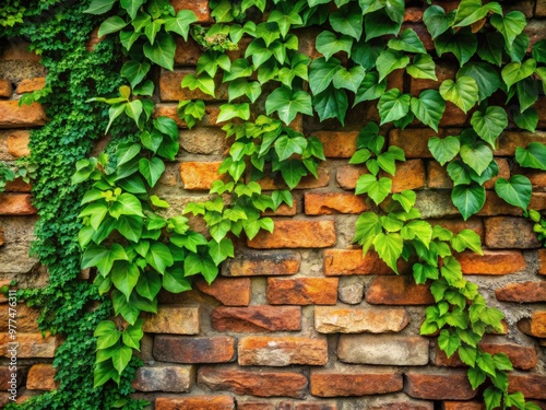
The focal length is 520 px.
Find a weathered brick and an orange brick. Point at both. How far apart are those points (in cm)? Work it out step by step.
Weathered brick: pixel (253, 382), depth ≈ 119.7 cm
Orange brick: pixel (257, 318), depth ≈ 119.8 cm
Difference across the image ≈ 14.6 cm
Depth difference = 119.8 − 119.7 = 0.1 cm
Total distance = √(difference across the image² + depth difference²) = √(14.6² + 0.1²) = 14.6 cm
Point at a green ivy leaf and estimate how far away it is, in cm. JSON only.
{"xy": [288, 104], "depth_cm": 114.0}
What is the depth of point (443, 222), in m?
1.190
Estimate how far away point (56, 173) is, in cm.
119.0
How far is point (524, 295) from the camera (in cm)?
117.2
